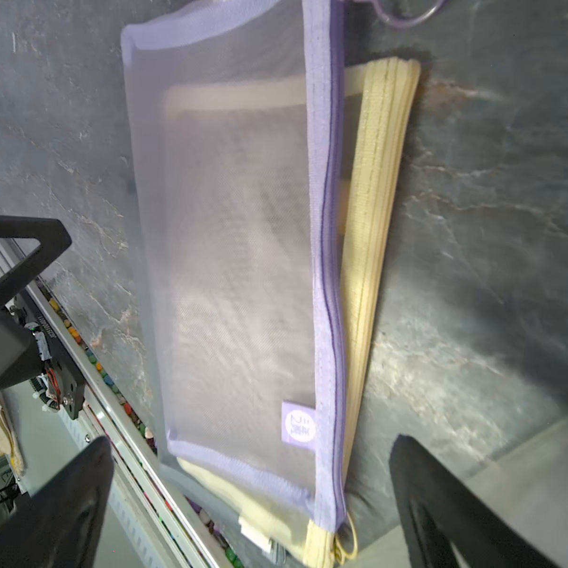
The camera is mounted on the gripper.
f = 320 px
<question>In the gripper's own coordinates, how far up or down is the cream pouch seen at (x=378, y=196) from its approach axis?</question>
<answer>6 cm up</answer>
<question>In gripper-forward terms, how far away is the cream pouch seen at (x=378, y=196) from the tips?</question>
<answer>6 cm</answer>
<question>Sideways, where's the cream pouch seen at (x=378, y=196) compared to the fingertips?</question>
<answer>5 cm right</answer>
